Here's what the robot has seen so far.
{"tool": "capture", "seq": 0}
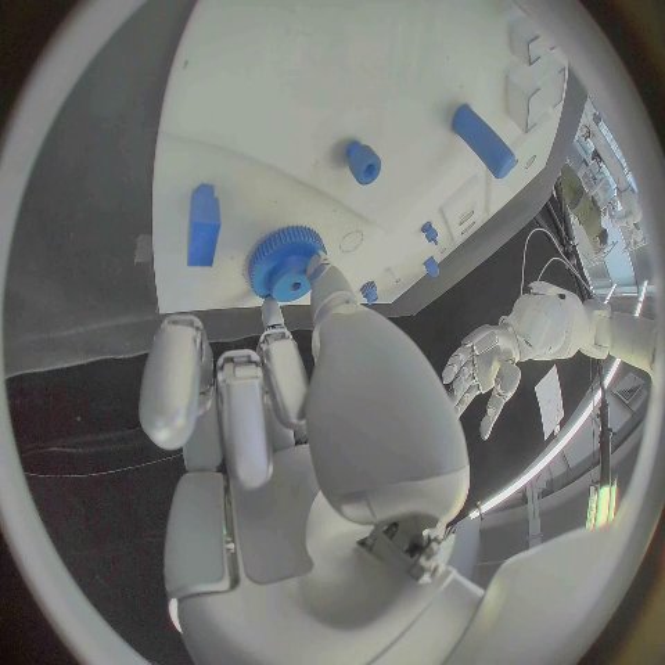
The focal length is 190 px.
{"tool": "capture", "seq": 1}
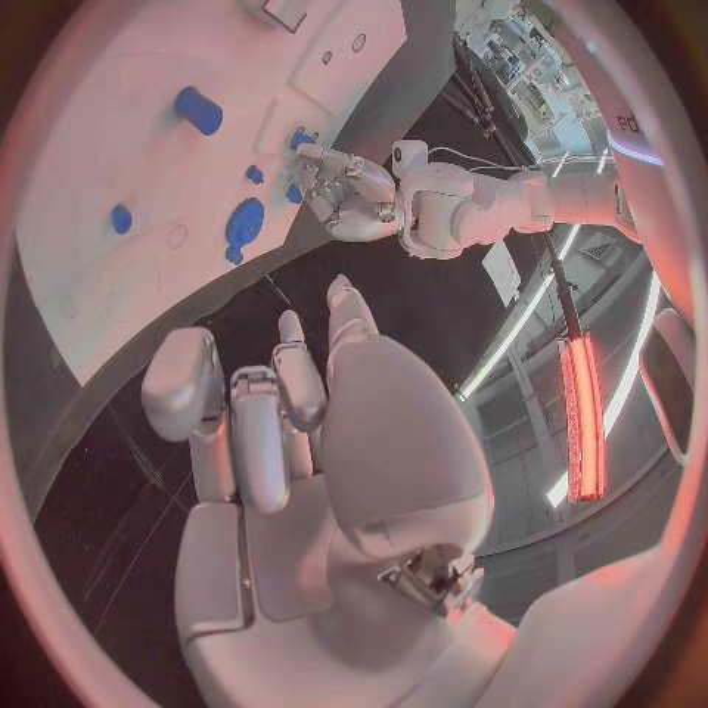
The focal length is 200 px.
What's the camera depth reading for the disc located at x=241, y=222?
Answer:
0.206 meters
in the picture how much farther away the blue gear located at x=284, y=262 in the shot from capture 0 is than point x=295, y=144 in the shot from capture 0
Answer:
0.055 meters
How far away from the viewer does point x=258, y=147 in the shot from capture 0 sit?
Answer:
0.055 meters
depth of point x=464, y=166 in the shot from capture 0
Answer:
0.115 meters
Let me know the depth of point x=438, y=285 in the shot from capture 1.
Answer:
0.960 meters
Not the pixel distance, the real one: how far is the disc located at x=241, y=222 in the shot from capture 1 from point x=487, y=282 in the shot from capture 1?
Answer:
1.206 meters
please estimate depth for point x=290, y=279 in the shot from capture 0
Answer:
0.121 meters
